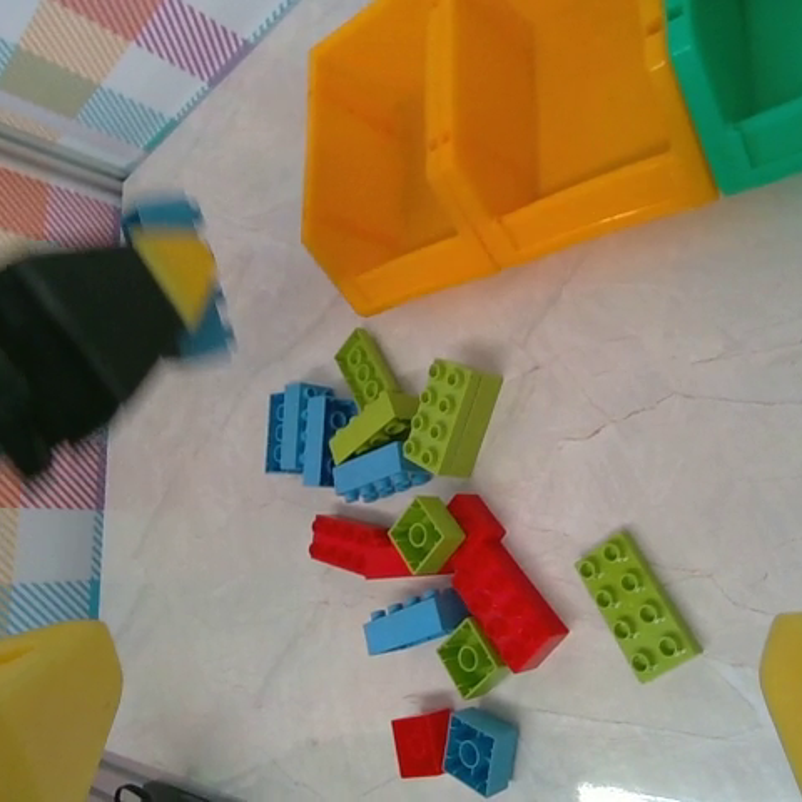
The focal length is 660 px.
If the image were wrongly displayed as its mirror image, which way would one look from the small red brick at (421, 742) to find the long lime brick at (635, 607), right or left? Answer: Left.
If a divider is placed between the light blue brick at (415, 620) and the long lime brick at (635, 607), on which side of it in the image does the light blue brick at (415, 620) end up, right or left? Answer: Left.
